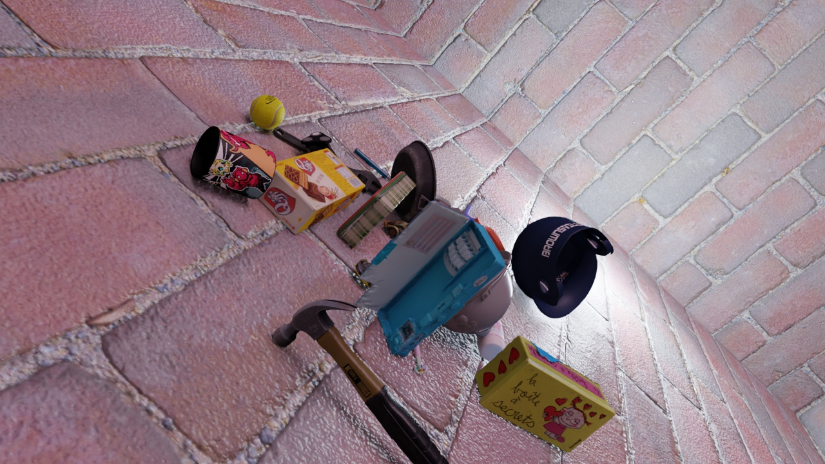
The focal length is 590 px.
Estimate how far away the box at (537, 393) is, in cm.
102.3
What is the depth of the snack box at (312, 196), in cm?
105.3
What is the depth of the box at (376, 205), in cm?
112.4
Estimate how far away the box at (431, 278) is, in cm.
87.3
